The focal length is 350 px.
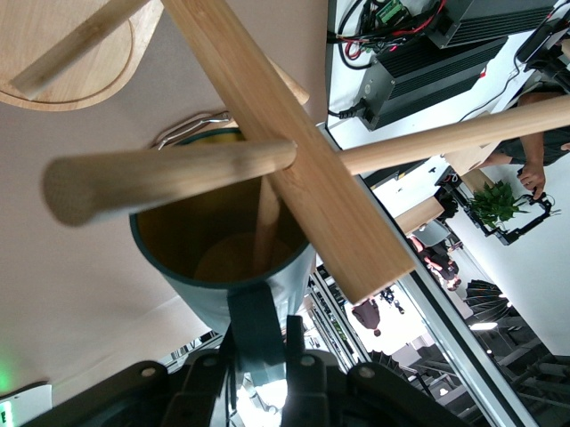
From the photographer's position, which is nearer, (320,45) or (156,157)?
(156,157)

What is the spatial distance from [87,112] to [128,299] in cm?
57.6

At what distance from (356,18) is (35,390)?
118.8cm

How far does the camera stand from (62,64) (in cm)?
15.6

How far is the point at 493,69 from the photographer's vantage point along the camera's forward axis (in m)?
0.80

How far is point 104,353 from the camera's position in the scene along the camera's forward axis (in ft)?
3.51

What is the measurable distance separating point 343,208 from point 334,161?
0.056 ft

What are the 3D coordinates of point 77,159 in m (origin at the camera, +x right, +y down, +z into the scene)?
(-0.029, -0.008, 0.048)

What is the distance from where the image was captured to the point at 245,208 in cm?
19.1

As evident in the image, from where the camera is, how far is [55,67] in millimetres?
154

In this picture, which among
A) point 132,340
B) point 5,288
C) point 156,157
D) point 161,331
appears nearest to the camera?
point 156,157

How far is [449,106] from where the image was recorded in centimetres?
84.6

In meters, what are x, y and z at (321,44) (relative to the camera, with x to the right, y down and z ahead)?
(0.043, -0.219, 0.436)

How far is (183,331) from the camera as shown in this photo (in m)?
1.38

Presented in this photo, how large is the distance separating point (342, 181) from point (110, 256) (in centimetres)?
59.5

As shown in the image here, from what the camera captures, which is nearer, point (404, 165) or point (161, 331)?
point (404, 165)

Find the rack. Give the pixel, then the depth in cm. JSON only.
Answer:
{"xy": [303, 160], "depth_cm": 11.4}

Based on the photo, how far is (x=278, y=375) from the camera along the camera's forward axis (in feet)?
0.43
